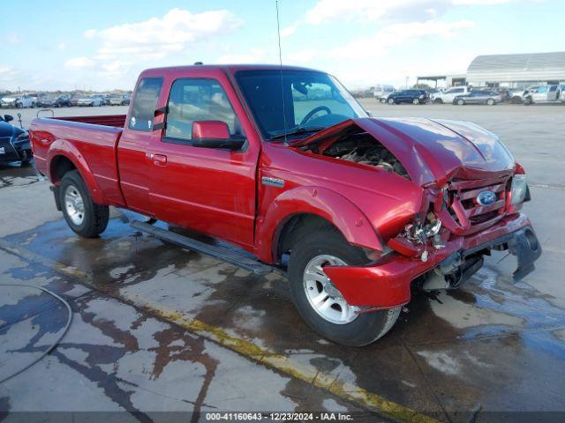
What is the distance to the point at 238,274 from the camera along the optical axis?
465cm

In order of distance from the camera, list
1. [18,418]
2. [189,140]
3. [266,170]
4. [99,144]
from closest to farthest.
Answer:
[18,418]
[266,170]
[189,140]
[99,144]

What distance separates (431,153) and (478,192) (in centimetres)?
54

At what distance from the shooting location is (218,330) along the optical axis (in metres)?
3.56

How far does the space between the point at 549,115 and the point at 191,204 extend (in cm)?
2690

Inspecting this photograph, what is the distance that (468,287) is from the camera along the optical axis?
4238mm

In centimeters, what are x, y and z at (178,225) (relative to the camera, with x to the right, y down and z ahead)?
(-103, 14, 455)

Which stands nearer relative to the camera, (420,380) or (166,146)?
(420,380)

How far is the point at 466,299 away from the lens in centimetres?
402

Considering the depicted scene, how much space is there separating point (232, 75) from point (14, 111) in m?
39.8

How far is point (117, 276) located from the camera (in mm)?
4598

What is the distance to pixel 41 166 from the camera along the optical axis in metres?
6.07

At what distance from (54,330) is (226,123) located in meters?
2.11

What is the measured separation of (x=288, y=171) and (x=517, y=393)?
6.73 ft

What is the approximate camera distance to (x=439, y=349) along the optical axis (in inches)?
129

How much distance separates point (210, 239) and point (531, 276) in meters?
3.50

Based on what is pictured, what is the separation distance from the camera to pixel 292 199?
3.26 metres

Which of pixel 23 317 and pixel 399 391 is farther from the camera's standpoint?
pixel 23 317

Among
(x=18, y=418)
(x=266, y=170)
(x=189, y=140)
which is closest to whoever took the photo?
(x=18, y=418)

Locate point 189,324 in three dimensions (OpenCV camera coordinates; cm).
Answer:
(-74, 90, 365)

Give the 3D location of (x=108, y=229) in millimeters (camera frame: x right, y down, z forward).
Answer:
(-2340, 243, 6160)

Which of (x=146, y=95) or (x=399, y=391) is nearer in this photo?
(x=399, y=391)

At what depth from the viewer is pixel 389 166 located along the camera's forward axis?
325 centimetres
